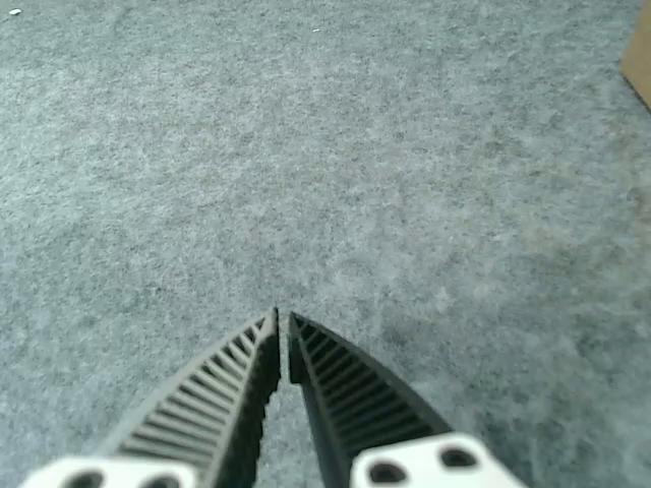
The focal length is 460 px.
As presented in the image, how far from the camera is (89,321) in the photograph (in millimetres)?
207

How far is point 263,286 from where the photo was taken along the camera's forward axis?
0.200 metres

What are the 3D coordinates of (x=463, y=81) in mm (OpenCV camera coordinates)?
(73, -88, 245)

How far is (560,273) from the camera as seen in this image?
0.179m

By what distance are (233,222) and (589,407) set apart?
16.3cm

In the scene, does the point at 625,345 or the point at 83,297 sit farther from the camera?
the point at 83,297

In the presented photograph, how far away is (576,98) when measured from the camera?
22.6cm

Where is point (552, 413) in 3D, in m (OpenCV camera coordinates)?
(0.076, 0.056, 0.155)

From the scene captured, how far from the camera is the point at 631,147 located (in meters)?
0.205

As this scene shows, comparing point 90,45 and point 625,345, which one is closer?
point 625,345

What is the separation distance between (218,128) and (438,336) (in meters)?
0.168

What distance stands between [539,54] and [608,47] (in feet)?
0.113

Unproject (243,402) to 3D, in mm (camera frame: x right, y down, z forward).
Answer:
(-17, 32, 95)

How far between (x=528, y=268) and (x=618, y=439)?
6.5cm

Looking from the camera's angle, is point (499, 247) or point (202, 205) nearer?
point (499, 247)

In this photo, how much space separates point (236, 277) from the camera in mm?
205

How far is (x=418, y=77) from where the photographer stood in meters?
0.253

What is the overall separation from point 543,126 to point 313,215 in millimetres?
118

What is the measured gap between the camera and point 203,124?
10.39 inches

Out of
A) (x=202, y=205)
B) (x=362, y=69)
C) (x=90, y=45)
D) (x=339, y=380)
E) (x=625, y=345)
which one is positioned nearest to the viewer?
(x=339, y=380)

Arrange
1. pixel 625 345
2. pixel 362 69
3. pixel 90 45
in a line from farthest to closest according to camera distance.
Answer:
pixel 90 45
pixel 362 69
pixel 625 345

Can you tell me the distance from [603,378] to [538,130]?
0.387ft

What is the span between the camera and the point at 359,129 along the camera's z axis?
0.240 meters
